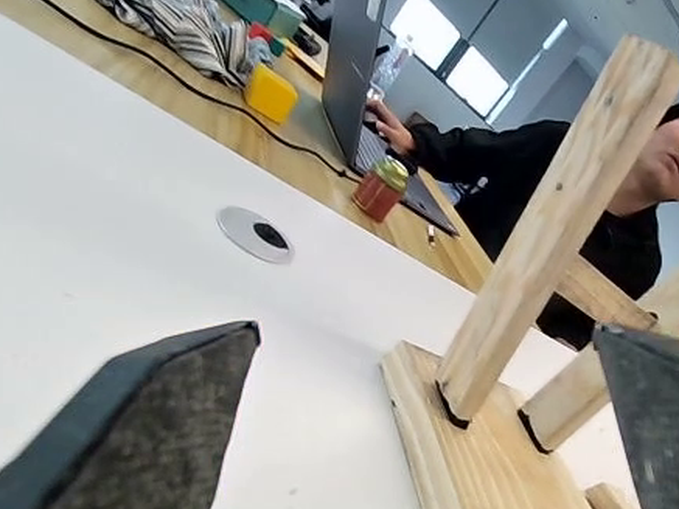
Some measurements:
### Range to the point at (101, 10)?
569 mm

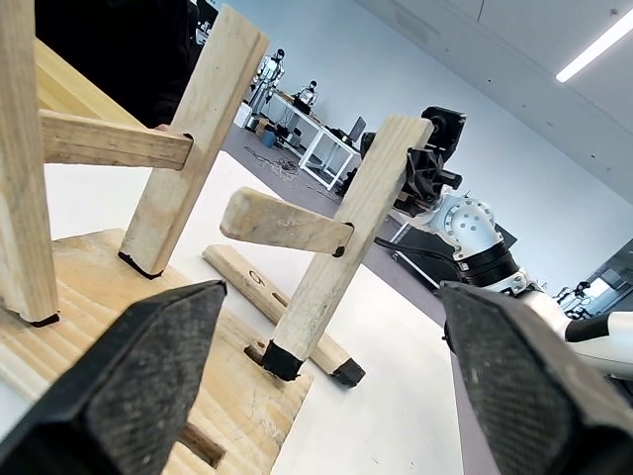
### Range to the point at (289, 306)?
264 mm

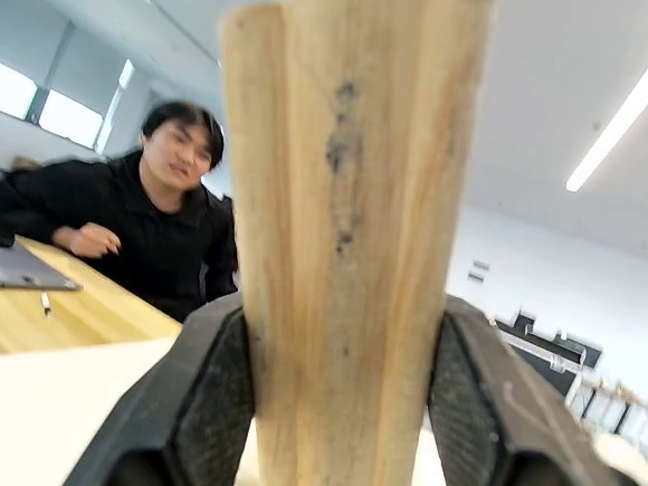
### Range to the point at (133, 322)?
666 mm

